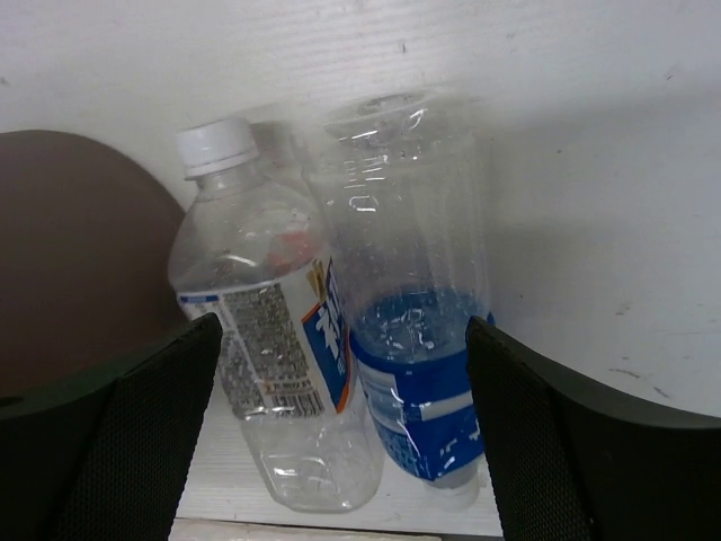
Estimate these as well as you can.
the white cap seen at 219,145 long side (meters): 0.029
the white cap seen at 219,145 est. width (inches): 0.7
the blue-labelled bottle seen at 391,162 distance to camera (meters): 0.195
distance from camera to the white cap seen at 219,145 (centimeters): 16.6
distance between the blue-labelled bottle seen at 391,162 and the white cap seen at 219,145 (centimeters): 7.3
